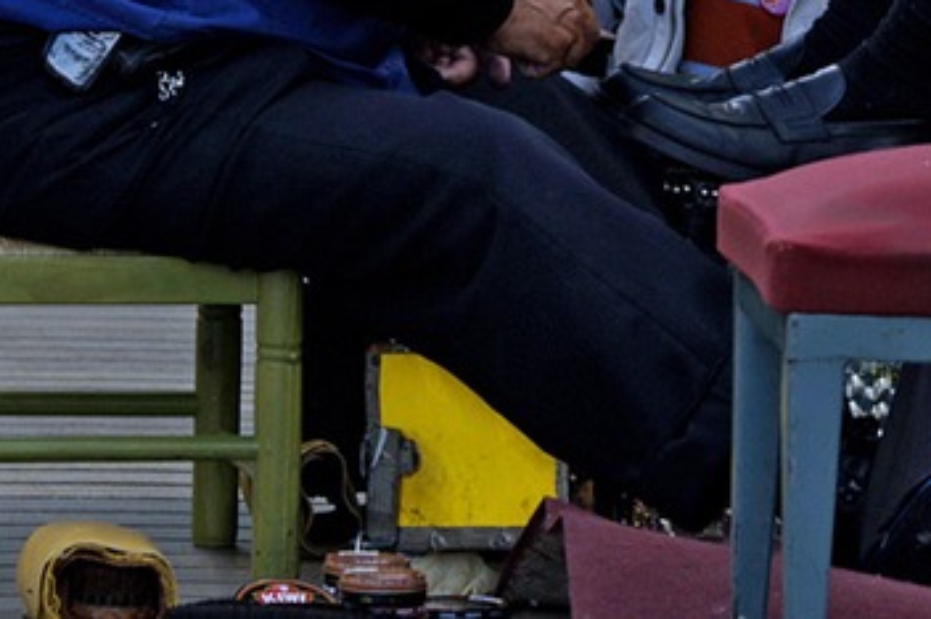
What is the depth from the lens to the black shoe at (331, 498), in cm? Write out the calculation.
Opposite edges: (321, 438), (320, 558)
Actual span across the line of sight: about 11.4 cm
Span in pixels = sqrt((321 - 320)^2 + (558 - 438)^2) = 120 px
Focal length: about 8170 px
Depth = focal length * actual span / span in pixels = 8170 * 11.4 / 120 = 776.1 cm
